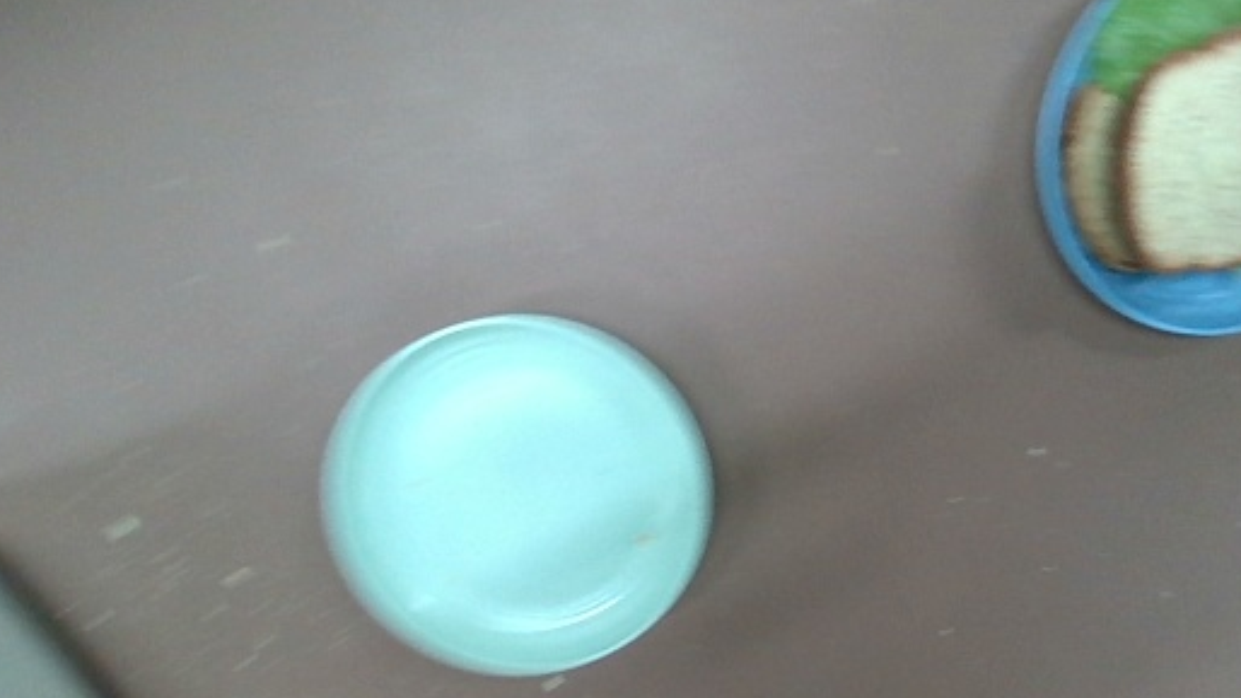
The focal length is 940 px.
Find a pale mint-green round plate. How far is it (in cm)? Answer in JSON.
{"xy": [515, 486], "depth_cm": 51.7}
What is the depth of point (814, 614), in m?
0.555
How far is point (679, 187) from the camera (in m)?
0.484
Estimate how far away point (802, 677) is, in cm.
56.6
